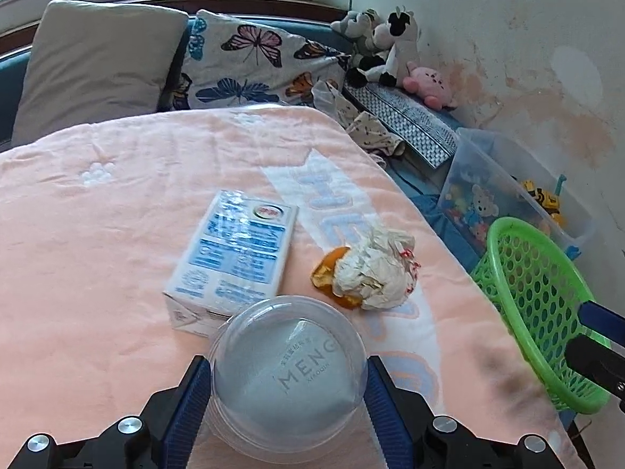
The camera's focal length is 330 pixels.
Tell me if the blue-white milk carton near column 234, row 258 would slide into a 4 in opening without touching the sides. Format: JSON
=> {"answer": true}
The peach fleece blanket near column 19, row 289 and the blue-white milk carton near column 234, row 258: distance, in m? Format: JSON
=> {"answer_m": 0.187}
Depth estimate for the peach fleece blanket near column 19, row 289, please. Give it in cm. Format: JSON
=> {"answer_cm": 20.4}
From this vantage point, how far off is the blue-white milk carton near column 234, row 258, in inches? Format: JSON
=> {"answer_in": 8.0}
